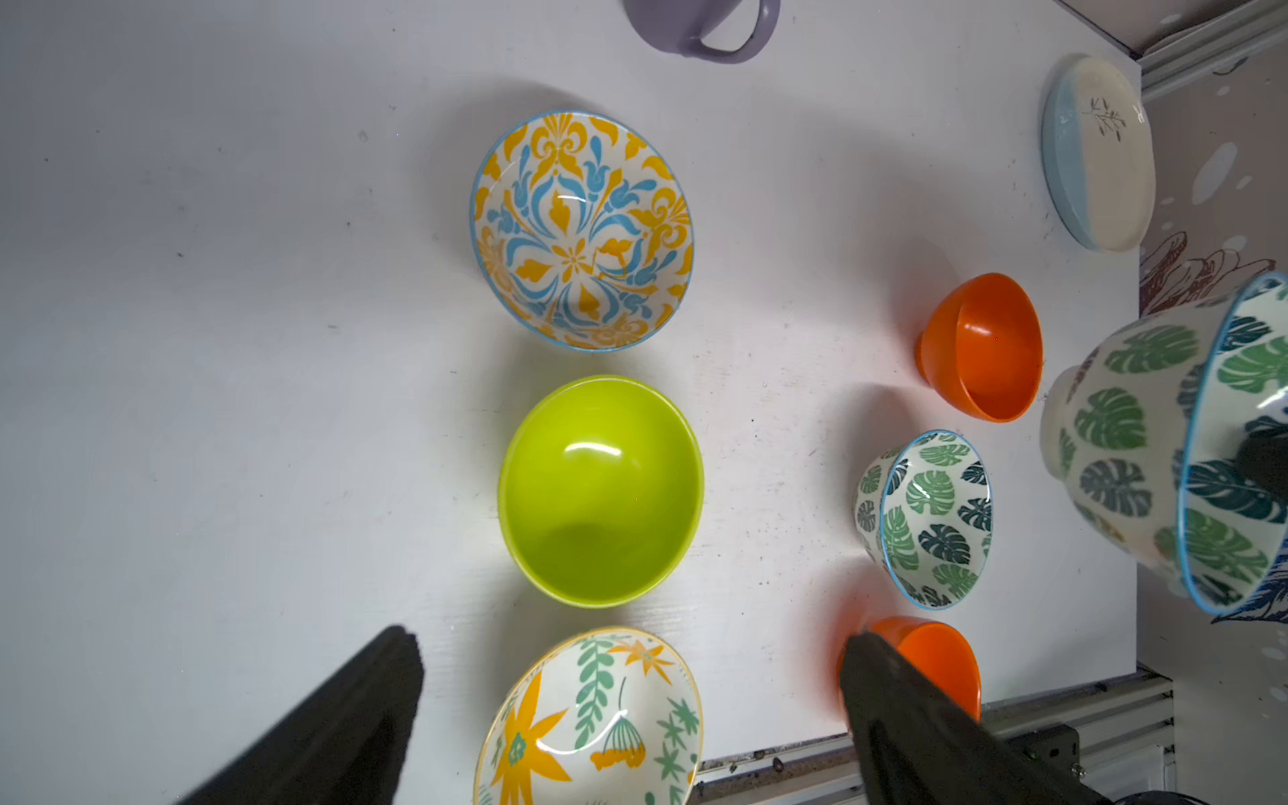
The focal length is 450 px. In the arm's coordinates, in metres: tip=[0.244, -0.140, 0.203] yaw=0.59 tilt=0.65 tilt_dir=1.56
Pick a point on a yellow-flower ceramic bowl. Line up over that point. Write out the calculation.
Yellow-flower ceramic bowl: pixel (597, 728)
Going straight down, the gripper lands at: (522, 515)
Error right in the image ≈ 0.052 m
Error up in the image ≈ -0.132 m
Image right, in the arm's axes = (cos(yaw), sin(yaw)) = (cos(0.59), sin(0.59)) = (0.831, 0.556)
Image up, in the arm's axes = (-sin(yaw), cos(yaw)) = (-0.556, 0.831)
Move = error right × image right + error up × image up = 0.052 × (0.831, 0.556) + (-0.132) × (-0.556, 0.831) = (0.117, -0.081) m
New position = tip + move = (0.244, -0.140) + (0.117, -0.081) = (0.361, -0.221) m
Distance to move = √(0.117² + (-0.081)²) = 0.142 m
Lined up already (within 0.02 m)? 0.142 ≥ 0.02, so no
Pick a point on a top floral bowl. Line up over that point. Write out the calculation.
Top floral bowl: pixel (579, 210)
Going straight down, the gripper lands at: (522, 515)
Error right in the image ≈ 0.037 m
Error up in the image ≈ 0.168 m
Image right, in the arm's axes = (cos(yaw), sin(yaw)) = (cos(0.59), sin(0.59)) = (0.831, 0.556)
Image up, in the arm's axes = (-sin(yaw), cos(yaw)) = (-0.556, 0.831)
Move = error right × image right + error up × image up = 0.037 × (0.831, 0.556) + 0.168 × (-0.556, 0.831) = (-0.063, 0.160) m
New position = tip + move = (0.244, -0.140) + (-0.063, 0.160) = (0.181, 0.020) m
Distance to move = √((-0.063)² + 0.160²) = 0.172 m
Lined up already (within 0.02 m)? 0.172 ≥ 0.02, so no
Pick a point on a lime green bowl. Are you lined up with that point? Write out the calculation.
Lime green bowl: pixel (601, 471)
Going straight down, the gripper lands at: (522, 515)
Error right in the image ≈ 0.052 m
Error up in the image ≈ 0.017 m
Image right, in the arm's axes = (cos(yaw), sin(yaw)) = (cos(0.59), sin(0.59)) = (0.831, 0.556)
Image up, in the arm's axes = (-sin(yaw), cos(yaw)) = (-0.556, 0.831)
Move = error right × image right + error up × image up = 0.052 × (0.831, 0.556) + 0.017 × (-0.556, 0.831) = (0.034, 0.043) m
New position = tip + move = (0.244, -0.140) + (0.034, 0.043) = (0.278, -0.097) m
Distance to move = √(0.034² + 0.043²) = 0.055 m
Lined up (within 0.02 m)? 0.055 ≥ 0.02, so no
